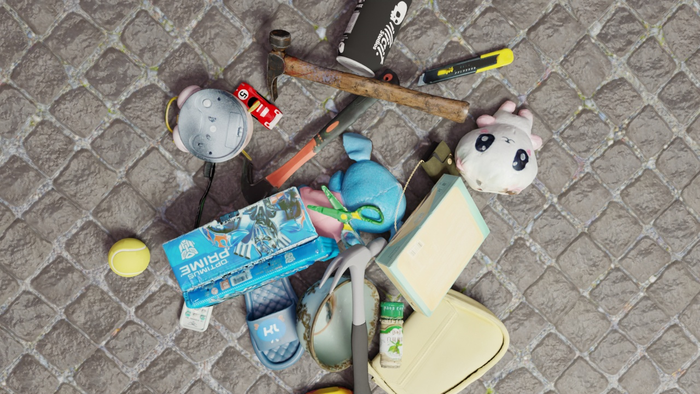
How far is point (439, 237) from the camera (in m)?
0.81
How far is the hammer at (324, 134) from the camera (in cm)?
84.4
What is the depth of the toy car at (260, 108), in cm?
85.5
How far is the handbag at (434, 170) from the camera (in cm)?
83.6
